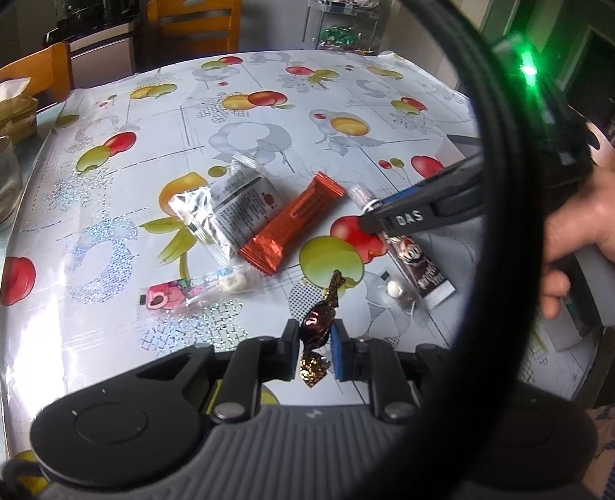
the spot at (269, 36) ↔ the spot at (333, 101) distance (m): 1.168
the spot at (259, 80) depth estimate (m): 0.440
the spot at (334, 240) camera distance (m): 0.251
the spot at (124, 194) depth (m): 0.251
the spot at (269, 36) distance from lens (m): 1.170
